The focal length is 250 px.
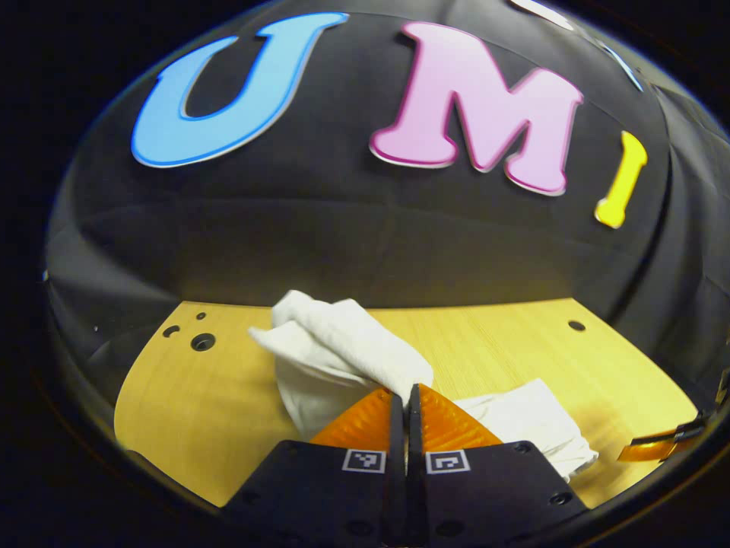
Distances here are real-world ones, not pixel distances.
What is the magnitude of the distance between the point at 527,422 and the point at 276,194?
511mm

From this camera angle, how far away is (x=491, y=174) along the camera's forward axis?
296 mm

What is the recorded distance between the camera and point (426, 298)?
47.0cm

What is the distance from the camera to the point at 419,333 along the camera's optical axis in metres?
0.445

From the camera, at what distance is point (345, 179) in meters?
0.303

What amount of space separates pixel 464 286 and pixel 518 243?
5.73 inches

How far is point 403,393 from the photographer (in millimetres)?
114

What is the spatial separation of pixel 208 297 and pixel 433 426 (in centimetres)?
54.2

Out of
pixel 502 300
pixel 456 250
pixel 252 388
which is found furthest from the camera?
pixel 502 300

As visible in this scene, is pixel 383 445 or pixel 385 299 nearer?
pixel 383 445

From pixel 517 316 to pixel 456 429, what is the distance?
536mm

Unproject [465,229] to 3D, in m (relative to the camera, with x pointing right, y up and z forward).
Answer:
(0.160, 0.083, 0.360)

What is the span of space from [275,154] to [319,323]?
10.27 inches

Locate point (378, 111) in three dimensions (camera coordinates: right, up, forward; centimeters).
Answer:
(0.6, 23.2, 24.3)

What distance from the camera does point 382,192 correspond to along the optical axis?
32.2cm

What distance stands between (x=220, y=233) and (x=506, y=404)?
1.775 ft

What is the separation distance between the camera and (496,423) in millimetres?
234

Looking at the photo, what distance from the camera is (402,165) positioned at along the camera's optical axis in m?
0.293

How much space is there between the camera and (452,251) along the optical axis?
389 mm

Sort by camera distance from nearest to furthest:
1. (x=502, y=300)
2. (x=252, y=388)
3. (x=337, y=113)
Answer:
1. (x=337, y=113)
2. (x=252, y=388)
3. (x=502, y=300)

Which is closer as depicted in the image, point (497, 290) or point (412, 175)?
point (412, 175)

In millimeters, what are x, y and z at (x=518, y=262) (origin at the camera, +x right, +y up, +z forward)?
(307, 27, 418)
